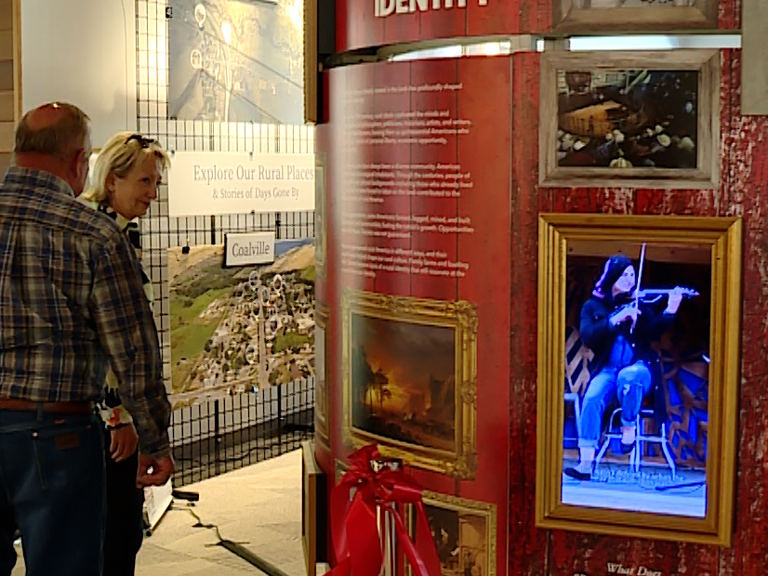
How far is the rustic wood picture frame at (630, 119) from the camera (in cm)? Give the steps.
Opposite edges: (539, 118), (719, 118)
Actual size ≈ 34.2 cm
Size in pixels = 719 - 539 = 180 px
Focal length ≈ 1330 px
Distance from the camera = focal length × actual size / size in pixels = 1330 × 34.2 / 180 = 252.7 cm
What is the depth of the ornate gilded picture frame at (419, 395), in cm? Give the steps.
Opposite edges: (413, 297), (413, 467)
Actual size ≈ 35.3 cm
Size in pixels = 467 - 297 = 170 px
Distance from the camera = focal length × actual size / size in pixels = 1330 × 35.3 / 170 = 276.2 cm
